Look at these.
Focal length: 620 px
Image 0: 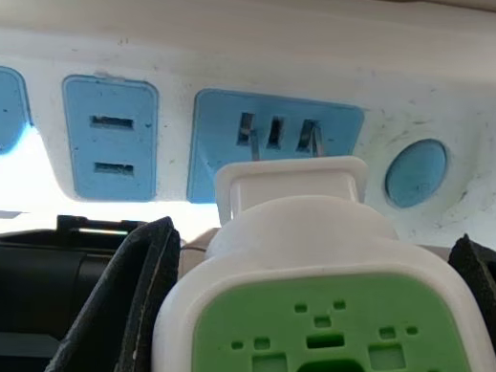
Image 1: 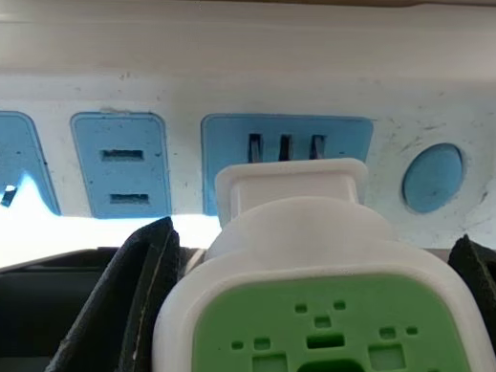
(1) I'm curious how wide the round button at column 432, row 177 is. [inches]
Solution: 0.7 inches
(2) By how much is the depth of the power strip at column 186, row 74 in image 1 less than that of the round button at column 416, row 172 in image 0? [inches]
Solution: 1.2 inches
